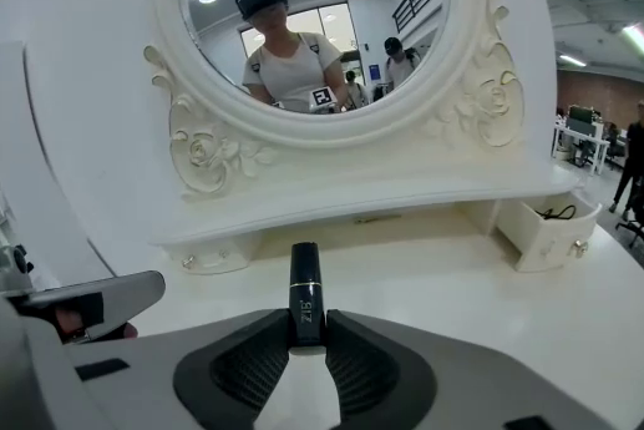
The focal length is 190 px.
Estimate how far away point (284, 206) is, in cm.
24.9
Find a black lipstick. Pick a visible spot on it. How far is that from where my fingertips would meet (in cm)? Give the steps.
Where the fingertips would meet: at (298, 306), depth ~ 10.7 cm
Black lipstick: at (307, 282), depth ~ 12.1 cm
Forward = object depth - fingertip depth = 12.1 - 10.7 = 1.4 cm
Right of the fingertips ~ 0.5 cm
Down from the fingertips ~ -1.1 cm
Total distance = sqrt(forward**2 + right**2 + down**2) = sqrt(1.4**2 + 0.5**2 + (-1.1)**2) = 1.8 cm
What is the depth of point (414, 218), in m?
0.312
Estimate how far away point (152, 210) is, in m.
0.431
